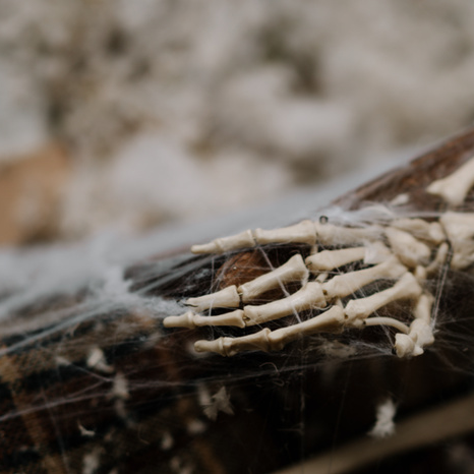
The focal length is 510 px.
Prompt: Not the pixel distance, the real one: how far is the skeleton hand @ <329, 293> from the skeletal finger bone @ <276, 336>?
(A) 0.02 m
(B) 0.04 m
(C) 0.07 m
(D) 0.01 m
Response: B

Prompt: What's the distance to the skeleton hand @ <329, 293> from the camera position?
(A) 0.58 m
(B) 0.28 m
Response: B

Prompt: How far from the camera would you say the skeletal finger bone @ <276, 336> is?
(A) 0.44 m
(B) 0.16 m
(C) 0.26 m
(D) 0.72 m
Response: C

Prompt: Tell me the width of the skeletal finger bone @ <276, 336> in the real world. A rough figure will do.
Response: 0.01 m

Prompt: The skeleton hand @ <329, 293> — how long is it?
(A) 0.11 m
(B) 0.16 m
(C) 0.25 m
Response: B

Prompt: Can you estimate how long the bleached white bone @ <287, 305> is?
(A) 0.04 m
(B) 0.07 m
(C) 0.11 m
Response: A

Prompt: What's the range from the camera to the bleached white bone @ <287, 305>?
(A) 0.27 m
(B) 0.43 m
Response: A

